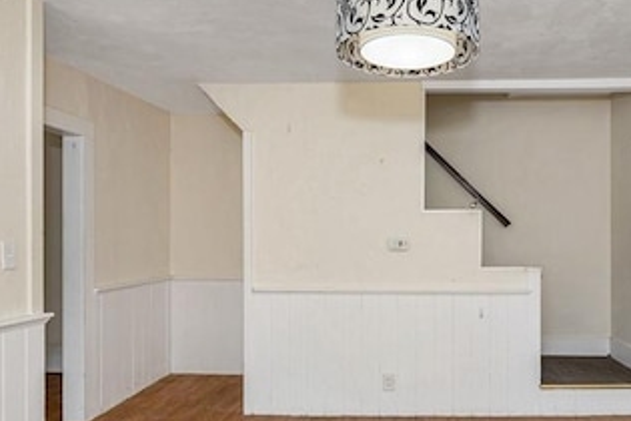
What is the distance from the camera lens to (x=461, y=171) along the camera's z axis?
16.7 feet

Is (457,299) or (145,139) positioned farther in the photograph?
(145,139)

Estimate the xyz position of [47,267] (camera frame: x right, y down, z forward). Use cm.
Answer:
(-253, 58, 591)

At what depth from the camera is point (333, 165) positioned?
4.14m

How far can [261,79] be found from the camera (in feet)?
13.6

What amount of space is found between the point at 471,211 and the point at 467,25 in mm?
2473

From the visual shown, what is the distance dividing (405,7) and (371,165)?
8.38 feet

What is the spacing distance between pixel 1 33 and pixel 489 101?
370 cm

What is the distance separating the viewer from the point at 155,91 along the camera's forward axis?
467cm

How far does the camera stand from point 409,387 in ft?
12.8

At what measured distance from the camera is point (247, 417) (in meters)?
4.01

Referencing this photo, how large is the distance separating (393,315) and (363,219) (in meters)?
0.72

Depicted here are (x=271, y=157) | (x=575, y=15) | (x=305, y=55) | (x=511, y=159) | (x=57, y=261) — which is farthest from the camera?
(x=57, y=261)

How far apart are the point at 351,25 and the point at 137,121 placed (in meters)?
3.63

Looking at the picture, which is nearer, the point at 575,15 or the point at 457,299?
the point at 575,15

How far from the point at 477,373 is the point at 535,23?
2324 mm

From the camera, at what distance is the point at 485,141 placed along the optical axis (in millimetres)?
5045

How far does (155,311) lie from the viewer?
5.11 meters

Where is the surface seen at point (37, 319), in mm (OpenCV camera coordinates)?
(-1244, 509, 2784)

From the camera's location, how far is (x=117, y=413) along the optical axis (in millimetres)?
4244

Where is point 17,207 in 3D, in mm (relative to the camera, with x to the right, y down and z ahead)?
(-1292, 0, 2754)

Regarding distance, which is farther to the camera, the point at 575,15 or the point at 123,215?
the point at 123,215

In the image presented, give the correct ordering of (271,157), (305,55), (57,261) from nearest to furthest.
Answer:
(305,55) → (271,157) → (57,261)
